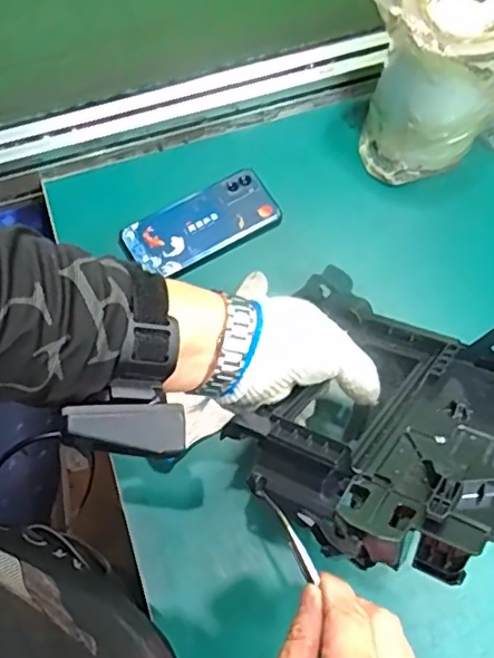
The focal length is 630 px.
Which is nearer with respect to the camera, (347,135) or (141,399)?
(141,399)

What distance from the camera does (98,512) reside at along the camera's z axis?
4.152 ft

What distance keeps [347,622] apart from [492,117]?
1.868 feet

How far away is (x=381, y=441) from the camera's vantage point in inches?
15.46

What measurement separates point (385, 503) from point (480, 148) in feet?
1.706

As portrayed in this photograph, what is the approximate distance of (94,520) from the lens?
125.8cm

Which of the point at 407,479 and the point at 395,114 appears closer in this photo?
the point at 407,479

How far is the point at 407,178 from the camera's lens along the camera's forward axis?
2.397ft

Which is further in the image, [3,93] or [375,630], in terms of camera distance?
[3,93]

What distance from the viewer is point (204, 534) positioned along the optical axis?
1.860ft

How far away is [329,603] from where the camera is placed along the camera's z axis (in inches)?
13.07

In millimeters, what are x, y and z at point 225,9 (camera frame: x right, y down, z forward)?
(-26, -370, 779)

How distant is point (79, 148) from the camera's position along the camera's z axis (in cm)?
70.2

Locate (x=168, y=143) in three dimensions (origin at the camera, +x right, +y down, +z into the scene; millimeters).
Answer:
(-89, -208, 736)

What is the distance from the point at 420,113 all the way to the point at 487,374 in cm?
32.0

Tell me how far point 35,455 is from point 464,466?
56.1 cm

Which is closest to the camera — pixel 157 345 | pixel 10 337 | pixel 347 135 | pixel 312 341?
pixel 10 337

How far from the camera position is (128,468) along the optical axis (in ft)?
1.935

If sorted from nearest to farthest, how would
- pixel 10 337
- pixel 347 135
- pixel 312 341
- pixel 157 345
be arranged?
pixel 10 337 < pixel 157 345 < pixel 312 341 < pixel 347 135

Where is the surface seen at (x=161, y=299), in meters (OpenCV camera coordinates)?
(-0.050, -0.016, 0.367)

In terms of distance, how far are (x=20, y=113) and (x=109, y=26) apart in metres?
0.143

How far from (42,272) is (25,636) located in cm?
18.0

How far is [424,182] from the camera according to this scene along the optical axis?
734 mm
